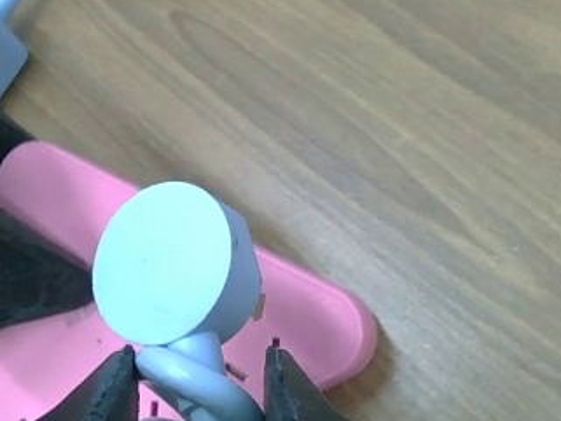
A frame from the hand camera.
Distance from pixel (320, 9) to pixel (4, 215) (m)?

0.150 metres

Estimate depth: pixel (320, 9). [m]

0.274 metres

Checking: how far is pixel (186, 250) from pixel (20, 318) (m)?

0.081 metres

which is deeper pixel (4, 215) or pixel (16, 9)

pixel (16, 9)

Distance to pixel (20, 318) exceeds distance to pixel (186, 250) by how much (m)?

0.053 metres

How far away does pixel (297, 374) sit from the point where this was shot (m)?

0.125 metres

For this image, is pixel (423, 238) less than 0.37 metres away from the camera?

yes

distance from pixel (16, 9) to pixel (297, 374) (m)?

0.274 metres

